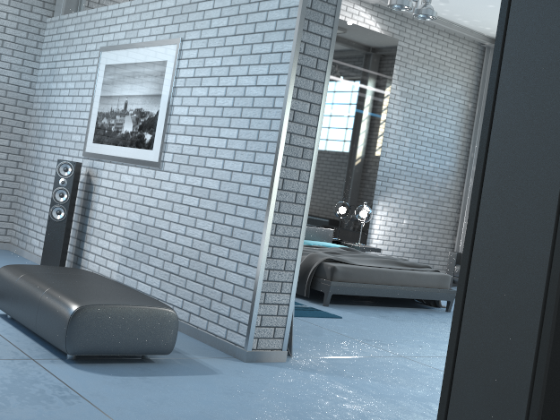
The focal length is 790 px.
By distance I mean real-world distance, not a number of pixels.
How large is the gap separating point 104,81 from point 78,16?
3.66 ft

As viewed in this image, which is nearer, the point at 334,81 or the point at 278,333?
the point at 278,333

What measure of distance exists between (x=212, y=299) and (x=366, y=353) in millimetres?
1291

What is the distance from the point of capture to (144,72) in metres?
6.46

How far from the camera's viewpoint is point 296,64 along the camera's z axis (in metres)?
4.91

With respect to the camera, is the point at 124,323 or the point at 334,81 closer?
the point at 124,323

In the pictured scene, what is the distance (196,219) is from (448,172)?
7674mm

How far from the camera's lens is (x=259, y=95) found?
16.9 feet

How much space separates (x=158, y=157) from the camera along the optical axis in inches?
241

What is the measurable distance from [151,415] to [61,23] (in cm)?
558

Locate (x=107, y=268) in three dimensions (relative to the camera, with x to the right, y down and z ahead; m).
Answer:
(-1.43, 0.48, 6.62)

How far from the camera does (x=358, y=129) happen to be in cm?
1108

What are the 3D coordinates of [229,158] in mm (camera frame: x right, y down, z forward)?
(-337, -350, 5345)

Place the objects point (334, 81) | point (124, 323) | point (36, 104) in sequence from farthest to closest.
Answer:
point (334, 81) → point (36, 104) → point (124, 323)

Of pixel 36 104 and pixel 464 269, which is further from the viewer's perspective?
pixel 36 104

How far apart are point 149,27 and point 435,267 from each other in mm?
7418

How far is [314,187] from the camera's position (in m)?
10.7

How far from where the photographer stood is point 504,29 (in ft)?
1.62

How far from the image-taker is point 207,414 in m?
3.74

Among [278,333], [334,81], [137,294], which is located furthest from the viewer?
[334,81]

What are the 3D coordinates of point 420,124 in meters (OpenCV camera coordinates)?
(2.14, -1.30, 12.01)

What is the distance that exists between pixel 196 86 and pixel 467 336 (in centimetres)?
545

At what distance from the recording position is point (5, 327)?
4.89 m
